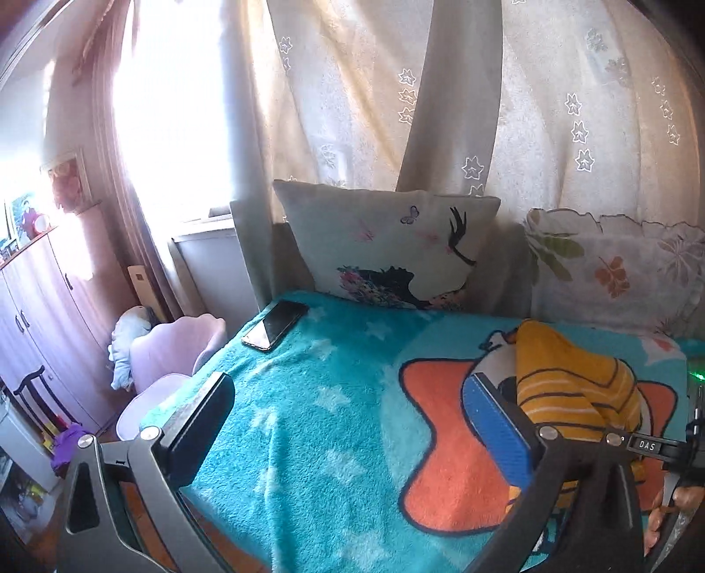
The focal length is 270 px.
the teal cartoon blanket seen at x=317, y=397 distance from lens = 396 mm
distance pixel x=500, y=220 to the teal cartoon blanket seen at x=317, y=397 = 437 mm
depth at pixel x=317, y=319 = 569 mm
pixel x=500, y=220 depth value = 425 mm
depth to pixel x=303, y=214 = 451 mm
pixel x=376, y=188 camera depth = 488 mm
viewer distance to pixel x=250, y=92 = 453 mm
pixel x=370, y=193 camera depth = 401 mm
